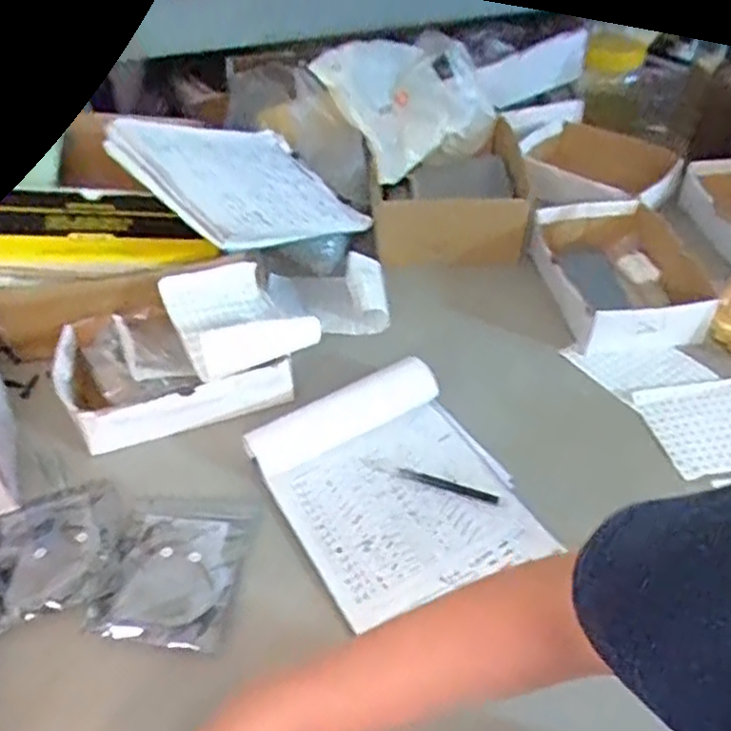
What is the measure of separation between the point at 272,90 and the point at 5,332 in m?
0.543

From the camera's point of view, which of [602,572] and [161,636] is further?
[161,636]

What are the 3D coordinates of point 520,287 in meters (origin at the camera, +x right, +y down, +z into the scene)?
(0.204, -0.102, 0.927)

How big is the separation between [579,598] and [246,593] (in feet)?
1.156

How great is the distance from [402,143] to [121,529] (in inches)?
29.18

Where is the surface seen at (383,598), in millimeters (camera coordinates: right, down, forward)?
(16, 210, 633)

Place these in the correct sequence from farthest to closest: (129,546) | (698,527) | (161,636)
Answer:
(129,546) → (161,636) → (698,527)

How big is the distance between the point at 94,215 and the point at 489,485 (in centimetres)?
53.7

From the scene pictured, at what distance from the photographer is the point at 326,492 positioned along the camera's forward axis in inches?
28.44

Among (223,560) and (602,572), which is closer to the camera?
(602,572)

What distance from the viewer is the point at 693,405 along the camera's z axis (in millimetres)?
809

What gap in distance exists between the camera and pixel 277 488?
2.363ft

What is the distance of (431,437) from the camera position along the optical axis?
2.549 feet

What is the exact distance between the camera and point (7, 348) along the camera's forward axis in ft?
2.896

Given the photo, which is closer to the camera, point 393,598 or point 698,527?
point 698,527

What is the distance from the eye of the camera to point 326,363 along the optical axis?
85.5 centimetres

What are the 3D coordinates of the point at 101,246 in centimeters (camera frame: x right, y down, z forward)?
(-30.6, -13.8, 81.3)

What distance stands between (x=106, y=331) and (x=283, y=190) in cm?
29.3

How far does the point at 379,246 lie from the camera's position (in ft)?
3.343

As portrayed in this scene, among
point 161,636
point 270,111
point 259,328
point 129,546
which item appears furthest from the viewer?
point 270,111

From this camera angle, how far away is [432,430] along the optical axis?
783 millimetres

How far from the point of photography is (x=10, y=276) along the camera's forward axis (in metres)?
0.806

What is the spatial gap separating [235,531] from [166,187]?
39.0cm
